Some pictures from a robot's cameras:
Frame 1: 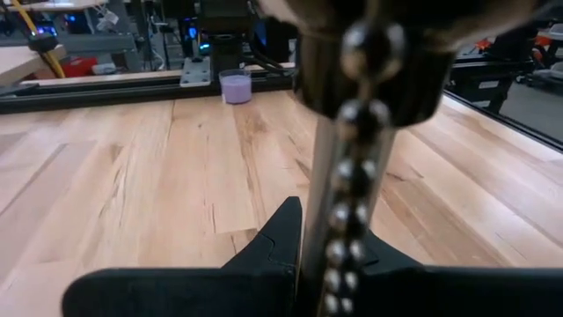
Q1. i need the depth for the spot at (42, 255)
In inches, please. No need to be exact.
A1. 8 inches

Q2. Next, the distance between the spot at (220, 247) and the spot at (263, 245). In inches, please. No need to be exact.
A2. 6 inches

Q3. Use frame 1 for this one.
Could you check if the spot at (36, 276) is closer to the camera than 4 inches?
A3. no

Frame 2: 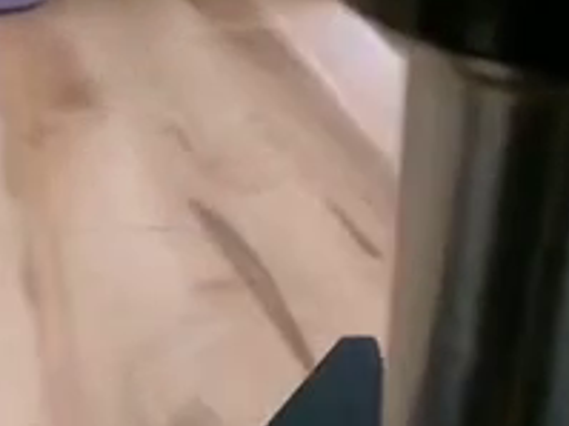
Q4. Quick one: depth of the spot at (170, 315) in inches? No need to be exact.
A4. 10 inches

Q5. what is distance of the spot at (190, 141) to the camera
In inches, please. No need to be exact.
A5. 13 inches

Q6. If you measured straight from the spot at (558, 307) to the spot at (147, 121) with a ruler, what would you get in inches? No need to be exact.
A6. 12 inches

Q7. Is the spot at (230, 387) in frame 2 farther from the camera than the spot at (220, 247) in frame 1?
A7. yes

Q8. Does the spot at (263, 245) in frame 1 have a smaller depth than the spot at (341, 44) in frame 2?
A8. yes

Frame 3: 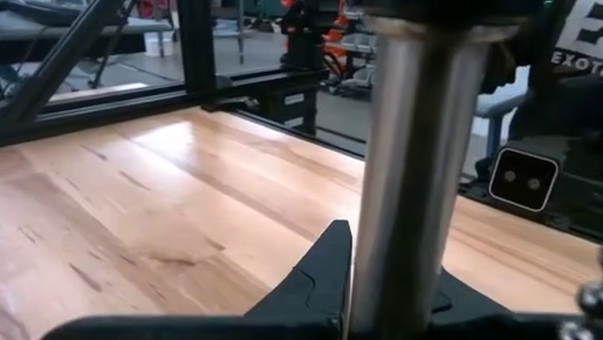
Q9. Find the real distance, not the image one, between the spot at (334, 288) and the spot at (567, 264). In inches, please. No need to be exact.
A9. 9 inches

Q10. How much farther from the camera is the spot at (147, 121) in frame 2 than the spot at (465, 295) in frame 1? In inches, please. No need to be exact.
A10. 12 inches

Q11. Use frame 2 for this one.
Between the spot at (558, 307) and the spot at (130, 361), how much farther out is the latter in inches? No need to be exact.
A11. 8 inches

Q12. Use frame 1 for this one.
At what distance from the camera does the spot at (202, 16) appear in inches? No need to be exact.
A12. 17 inches

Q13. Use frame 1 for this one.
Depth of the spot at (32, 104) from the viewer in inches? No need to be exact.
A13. 15 inches

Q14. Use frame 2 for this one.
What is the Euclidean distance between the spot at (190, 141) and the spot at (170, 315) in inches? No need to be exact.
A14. 4 inches

